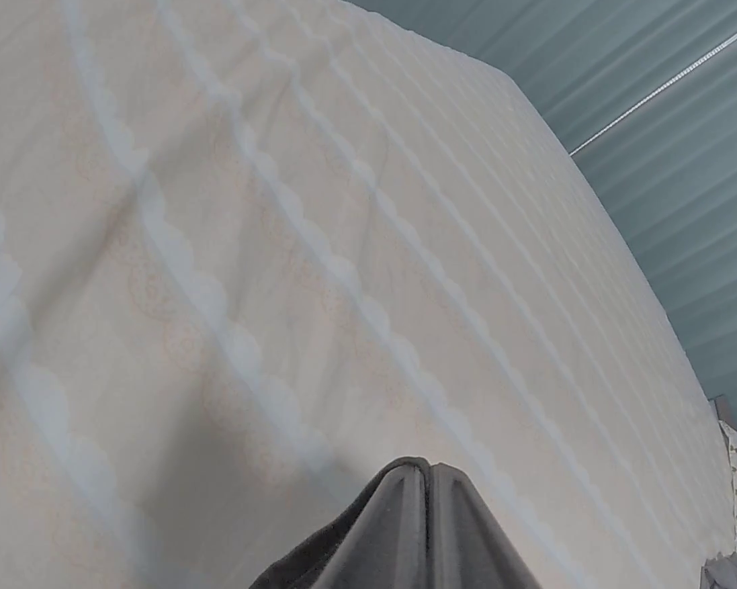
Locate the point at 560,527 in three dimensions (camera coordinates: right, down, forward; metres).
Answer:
(0.141, 0.182, 0.212)

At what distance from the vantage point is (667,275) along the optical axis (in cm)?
108.7

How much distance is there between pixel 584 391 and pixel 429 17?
1.684m

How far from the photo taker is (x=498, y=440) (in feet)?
0.714

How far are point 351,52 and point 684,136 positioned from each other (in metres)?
1.297

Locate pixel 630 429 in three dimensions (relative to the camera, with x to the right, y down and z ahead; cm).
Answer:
(32.7, 17.6, 35.0)

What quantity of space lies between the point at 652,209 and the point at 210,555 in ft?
5.027

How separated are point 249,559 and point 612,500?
0.339 meters

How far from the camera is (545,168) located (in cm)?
63.5

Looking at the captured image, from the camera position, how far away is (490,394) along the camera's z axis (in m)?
0.234

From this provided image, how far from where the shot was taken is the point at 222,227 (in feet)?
0.576

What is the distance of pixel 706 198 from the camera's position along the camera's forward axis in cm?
89.8

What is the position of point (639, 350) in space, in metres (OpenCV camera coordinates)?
(0.475, 0.103, 0.501)

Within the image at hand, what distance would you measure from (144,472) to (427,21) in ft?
5.944

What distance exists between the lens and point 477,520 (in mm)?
67

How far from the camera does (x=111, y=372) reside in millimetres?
120

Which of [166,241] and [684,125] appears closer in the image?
[166,241]

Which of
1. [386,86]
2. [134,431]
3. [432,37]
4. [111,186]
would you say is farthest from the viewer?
[432,37]

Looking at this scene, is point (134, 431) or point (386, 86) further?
point (386, 86)

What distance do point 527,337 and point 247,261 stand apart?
0.797 ft

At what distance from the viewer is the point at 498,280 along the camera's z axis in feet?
1.012

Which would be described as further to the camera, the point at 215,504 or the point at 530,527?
the point at 530,527

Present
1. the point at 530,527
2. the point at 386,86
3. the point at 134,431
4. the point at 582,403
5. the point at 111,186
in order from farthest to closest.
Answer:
the point at 386,86, the point at 582,403, the point at 530,527, the point at 111,186, the point at 134,431
